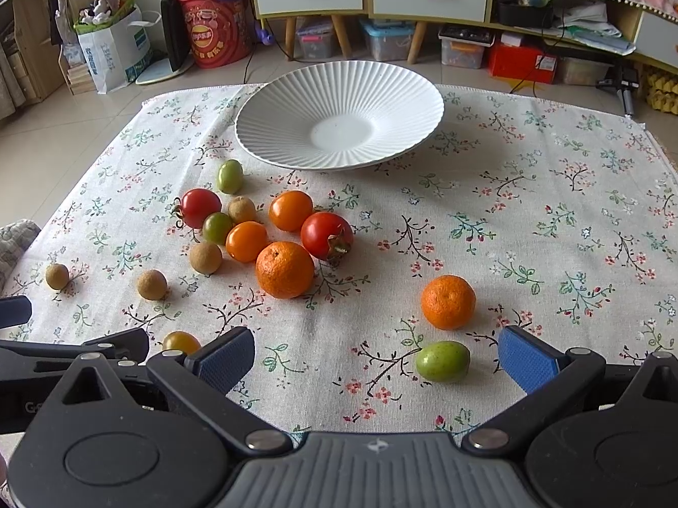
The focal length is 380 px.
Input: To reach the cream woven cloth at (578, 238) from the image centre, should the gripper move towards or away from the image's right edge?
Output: Towards
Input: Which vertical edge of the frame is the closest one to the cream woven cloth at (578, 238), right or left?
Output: Right
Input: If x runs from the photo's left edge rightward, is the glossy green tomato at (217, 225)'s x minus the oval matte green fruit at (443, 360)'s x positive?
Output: No
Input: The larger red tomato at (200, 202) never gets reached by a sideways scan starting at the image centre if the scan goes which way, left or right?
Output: Right
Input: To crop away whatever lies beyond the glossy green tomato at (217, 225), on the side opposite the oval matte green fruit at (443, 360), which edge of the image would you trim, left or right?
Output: Left
